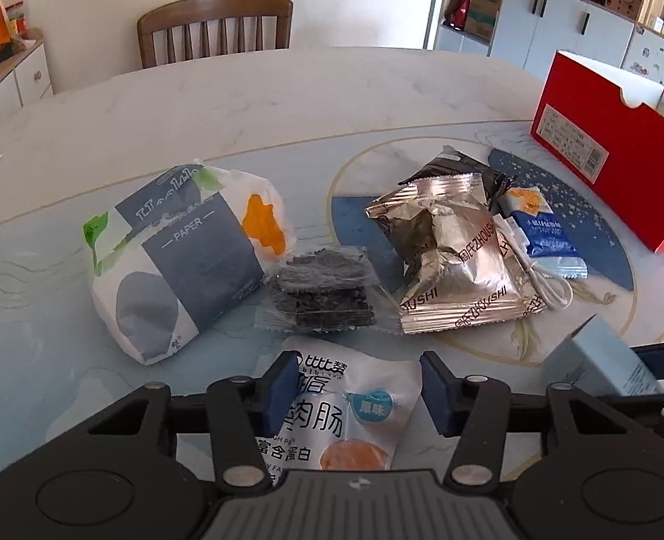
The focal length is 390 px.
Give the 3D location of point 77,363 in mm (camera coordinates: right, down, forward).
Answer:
(-134, 48, 169)

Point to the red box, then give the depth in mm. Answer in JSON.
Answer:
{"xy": [637, 171], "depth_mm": 265}

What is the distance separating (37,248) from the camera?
0.726 feet

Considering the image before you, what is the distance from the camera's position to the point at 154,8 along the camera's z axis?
0.842 meters

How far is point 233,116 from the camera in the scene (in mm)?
357

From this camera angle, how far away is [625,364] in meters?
0.137

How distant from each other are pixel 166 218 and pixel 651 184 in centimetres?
36.9

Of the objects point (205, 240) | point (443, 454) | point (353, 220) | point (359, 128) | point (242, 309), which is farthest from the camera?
point (359, 128)

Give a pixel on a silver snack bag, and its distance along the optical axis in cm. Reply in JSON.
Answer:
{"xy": [450, 259], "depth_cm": 18.6}

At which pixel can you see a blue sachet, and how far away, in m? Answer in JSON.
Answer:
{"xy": [544, 228], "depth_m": 0.245}

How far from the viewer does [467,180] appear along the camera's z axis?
23.8cm

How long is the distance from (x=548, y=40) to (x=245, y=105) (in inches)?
92.43

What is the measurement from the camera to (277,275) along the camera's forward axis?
190 millimetres

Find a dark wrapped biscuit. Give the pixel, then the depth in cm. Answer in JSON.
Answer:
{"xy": [320, 293], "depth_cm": 17.8}

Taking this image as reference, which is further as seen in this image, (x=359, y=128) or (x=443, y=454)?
(x=359, y=128)

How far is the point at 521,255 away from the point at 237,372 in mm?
177

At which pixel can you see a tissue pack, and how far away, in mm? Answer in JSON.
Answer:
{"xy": [185, 259], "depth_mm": 170}

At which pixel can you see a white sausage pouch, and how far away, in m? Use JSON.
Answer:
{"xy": [346, 415], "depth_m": 0.138}

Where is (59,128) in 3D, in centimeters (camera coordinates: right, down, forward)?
(-31.6, -15.9, 34.5)

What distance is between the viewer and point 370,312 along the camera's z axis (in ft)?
0.578

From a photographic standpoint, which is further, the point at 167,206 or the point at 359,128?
the point at 359,128

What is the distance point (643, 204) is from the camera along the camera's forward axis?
266mm

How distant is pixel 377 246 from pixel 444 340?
75 mm
